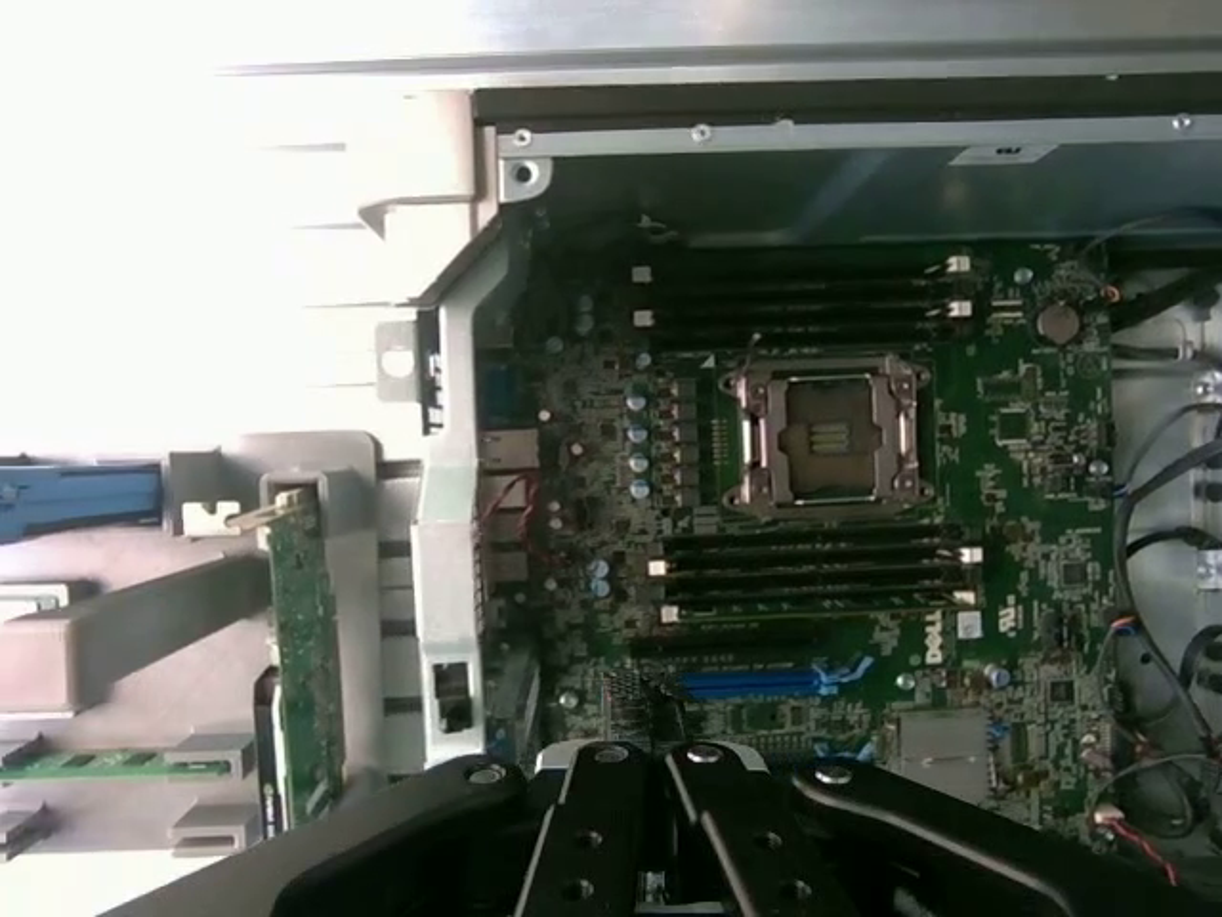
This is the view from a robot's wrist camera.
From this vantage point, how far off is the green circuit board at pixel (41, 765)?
Around 35.2cm.
